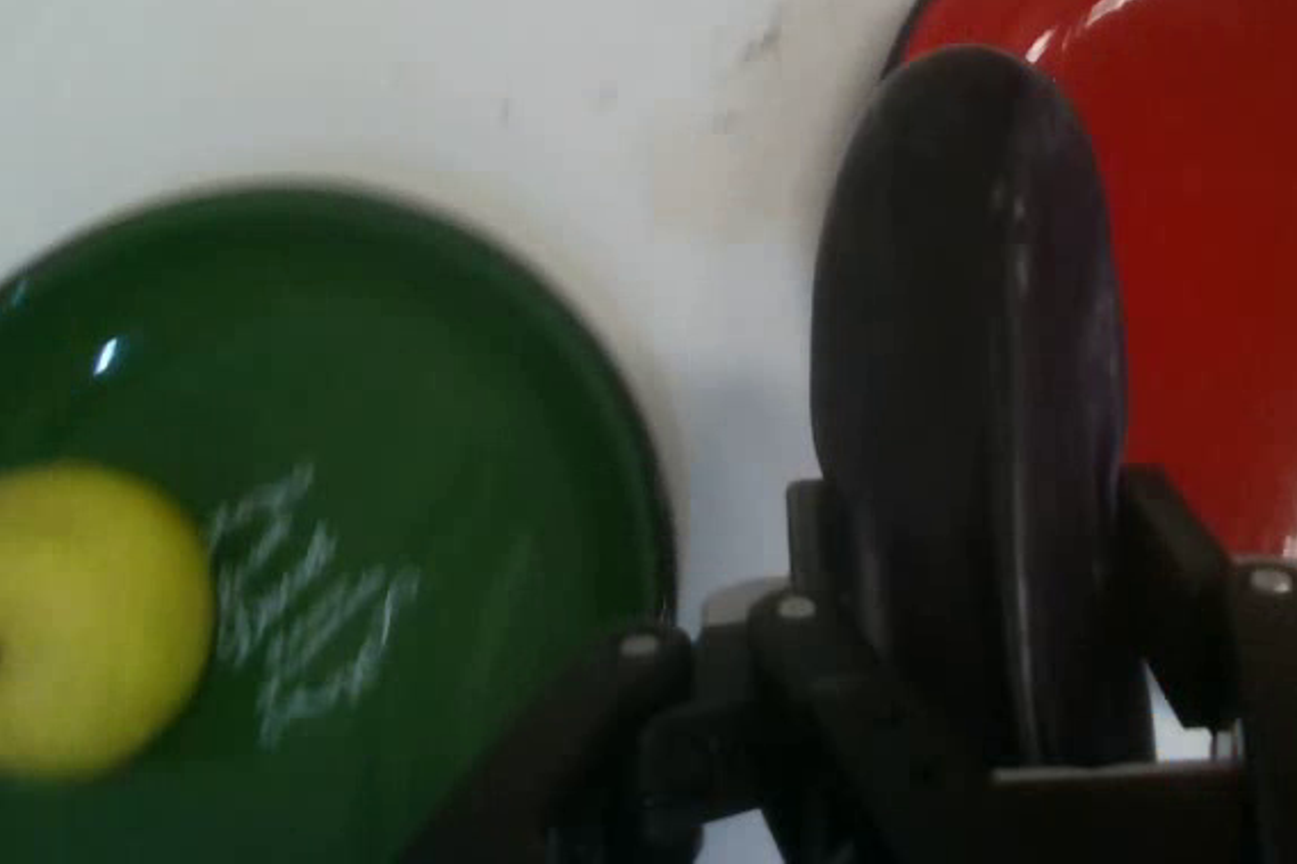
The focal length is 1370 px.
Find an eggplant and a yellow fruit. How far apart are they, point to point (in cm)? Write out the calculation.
Eggplant: pixel (972, 388), depth ≈ 17.2 cm
Yellow fruit: pixel (90, 618), depth ≈ 31.5 cm
Offset across the image ≈ 18.5 cm
Depth offset = 31.5 - 17.2 = 14.3 cm
Total distance = √(offset across the image² + depth offset²) = √(18.5² + 14.3²) = 23.4 cm
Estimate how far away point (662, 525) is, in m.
0.327
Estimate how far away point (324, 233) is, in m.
0.368
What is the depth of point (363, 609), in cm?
35.7
